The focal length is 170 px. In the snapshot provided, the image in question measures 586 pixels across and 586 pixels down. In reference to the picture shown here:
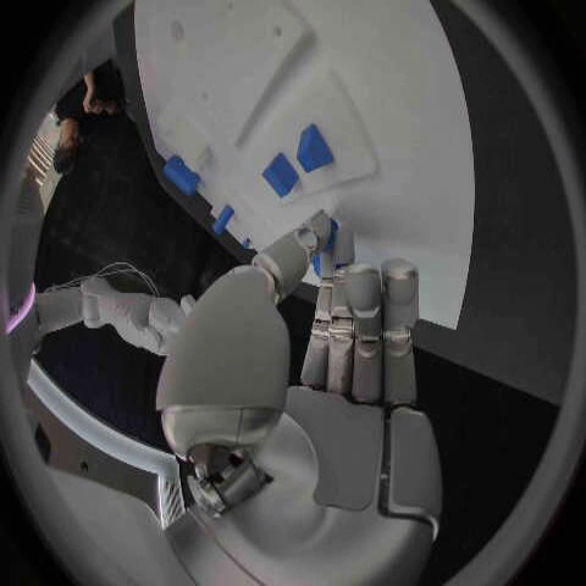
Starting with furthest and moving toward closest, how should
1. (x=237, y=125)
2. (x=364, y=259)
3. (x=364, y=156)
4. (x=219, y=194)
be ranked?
(x=219, y=194) → (x=364, y=259) → (x=237, y=125) → (x=364, y=156)

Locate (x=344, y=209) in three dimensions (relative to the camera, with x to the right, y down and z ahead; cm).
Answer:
(4.1, -5.6, 12.8)

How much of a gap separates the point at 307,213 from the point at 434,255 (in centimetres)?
12.1

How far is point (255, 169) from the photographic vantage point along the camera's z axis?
0.465ft

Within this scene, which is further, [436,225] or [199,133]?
[199,133]

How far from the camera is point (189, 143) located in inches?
5.85

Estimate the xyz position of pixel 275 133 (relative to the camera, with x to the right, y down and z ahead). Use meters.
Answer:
(-0.014, -0.088, 0.094)

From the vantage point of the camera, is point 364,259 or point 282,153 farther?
point 364,259

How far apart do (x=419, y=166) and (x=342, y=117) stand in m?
0.046

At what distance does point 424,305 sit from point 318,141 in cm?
16.7

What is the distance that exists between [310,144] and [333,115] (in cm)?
1.8

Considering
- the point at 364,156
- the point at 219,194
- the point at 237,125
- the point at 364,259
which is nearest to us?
the point at 364,156

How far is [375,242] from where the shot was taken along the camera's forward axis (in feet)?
0.442

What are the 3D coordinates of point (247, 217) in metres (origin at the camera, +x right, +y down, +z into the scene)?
(-0.078, -0.098, 0.251)

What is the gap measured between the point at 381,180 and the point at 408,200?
0.020m

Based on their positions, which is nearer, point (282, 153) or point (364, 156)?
point (364, 156)

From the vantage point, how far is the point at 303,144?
0.254 feet

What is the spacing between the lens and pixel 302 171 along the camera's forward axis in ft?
0.359

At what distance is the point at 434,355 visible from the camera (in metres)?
0.246

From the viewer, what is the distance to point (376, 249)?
140 mm

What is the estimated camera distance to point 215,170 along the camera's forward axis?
19.4cm

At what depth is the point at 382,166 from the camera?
3.13 inches
